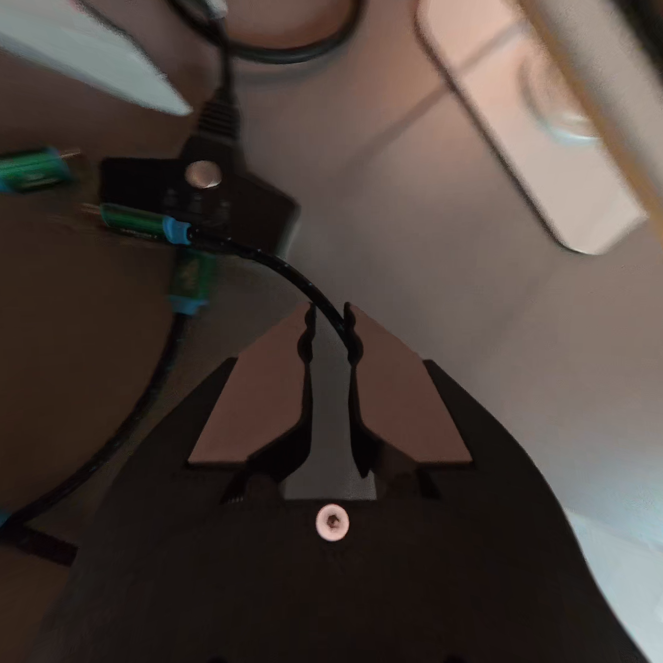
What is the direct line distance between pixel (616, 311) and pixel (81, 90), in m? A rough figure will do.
Around 0.38 meters.
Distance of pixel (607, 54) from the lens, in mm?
Around 103 millimeters.
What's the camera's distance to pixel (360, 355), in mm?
Around 98 millimeters.
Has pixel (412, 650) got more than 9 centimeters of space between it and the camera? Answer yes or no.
No.
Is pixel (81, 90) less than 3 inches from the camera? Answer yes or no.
No.
